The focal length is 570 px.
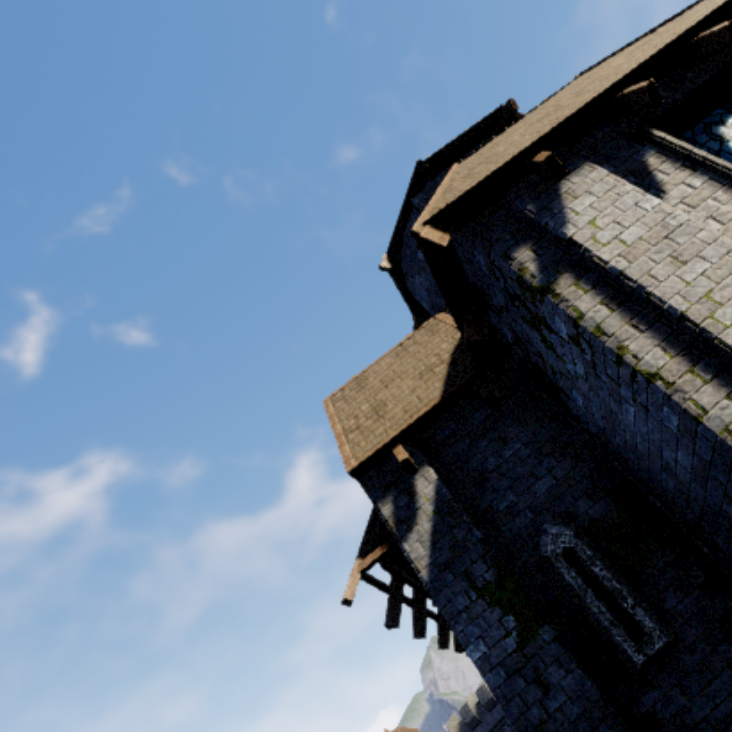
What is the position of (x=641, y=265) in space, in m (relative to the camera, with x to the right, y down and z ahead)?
(2.68, -0.98, 5.21)

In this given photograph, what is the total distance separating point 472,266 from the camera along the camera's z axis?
7.39 metres

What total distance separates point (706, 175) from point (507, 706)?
6309 mm

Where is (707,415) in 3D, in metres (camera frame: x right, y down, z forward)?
(2.85, 0.41, 4.42)

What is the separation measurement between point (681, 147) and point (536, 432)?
13.9ft

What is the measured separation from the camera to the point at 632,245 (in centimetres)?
537

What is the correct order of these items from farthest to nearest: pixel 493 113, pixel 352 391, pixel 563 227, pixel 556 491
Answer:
pixel 493 113, pixel 352 391, pixel 556 491, pixel 563 227

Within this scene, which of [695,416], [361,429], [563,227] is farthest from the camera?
[361,429]

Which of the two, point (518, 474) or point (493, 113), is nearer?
point (518, 474)

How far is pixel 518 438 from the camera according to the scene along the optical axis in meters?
8.26

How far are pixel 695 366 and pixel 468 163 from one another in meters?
5.62

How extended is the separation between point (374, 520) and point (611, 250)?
18.3 feet

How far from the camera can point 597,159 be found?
21.3 feet

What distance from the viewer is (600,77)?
7.86 m

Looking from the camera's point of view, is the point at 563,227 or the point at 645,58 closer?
the point at 563,227

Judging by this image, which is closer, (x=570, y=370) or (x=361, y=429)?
(x=570, y=370)

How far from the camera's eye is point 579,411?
292 inches

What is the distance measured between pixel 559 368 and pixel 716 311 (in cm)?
242

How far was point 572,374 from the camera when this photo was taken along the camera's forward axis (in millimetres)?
6604

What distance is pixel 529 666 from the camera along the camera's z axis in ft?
21.3

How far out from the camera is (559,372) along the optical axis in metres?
7.02

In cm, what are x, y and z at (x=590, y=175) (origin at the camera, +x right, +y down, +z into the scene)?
(253, -215, 610)

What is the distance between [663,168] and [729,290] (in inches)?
80.0
